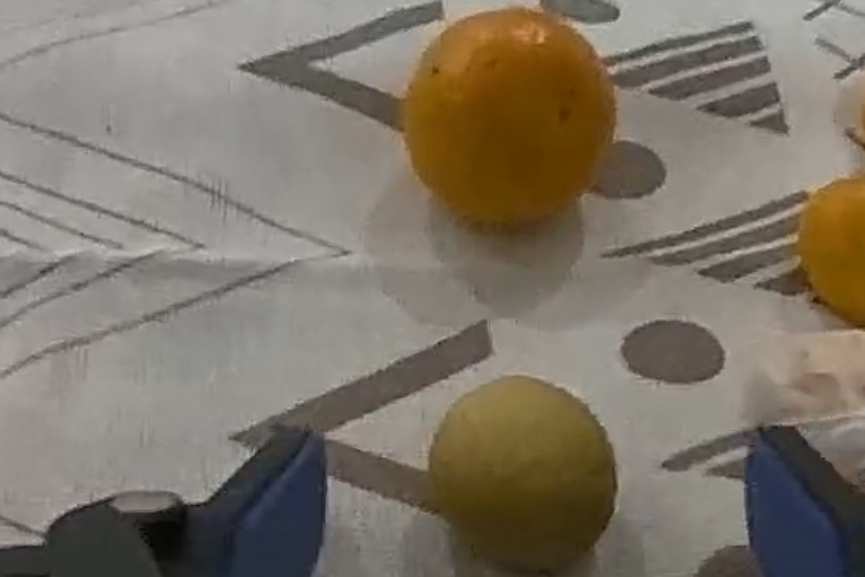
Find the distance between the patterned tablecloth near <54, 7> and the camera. Along the camera's viewing axis, the patterned tablecloth near <54, 7> is 24.7 cm out.
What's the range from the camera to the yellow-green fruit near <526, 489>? From where the picture was taken, the yellow-green fruit near <526, 489> is about 15.8 cm away.
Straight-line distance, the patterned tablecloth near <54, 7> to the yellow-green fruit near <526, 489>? The actual distance between the patterned tablecloth near <54, 7> and the yellow-green fruit near <526, 489> is close to 16.2 cm.
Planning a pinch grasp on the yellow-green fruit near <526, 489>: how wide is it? The yellow-green fruit near <526, 489> is approximately 2.8 cm in width.
